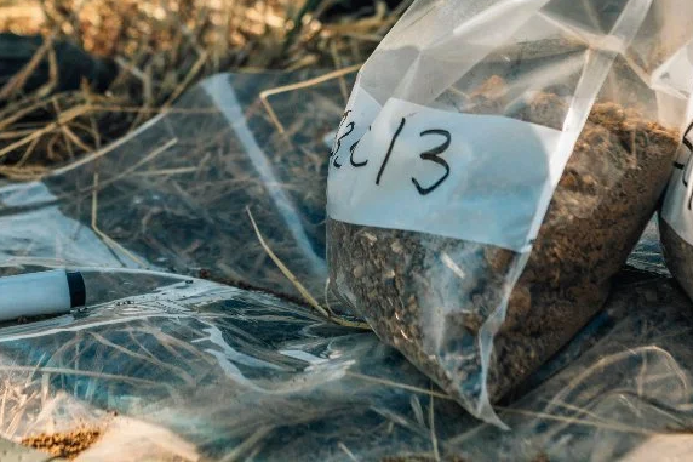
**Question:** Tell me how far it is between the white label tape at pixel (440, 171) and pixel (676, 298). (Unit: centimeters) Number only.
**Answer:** 11.1

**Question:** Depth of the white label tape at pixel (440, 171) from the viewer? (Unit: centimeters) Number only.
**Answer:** 67.1

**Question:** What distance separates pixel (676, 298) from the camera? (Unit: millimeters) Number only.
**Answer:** 716

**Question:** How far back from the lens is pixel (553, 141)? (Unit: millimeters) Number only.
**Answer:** 664

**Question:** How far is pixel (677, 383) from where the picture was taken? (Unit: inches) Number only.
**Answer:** 26.7

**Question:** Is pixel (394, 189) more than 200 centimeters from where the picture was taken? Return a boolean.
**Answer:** false

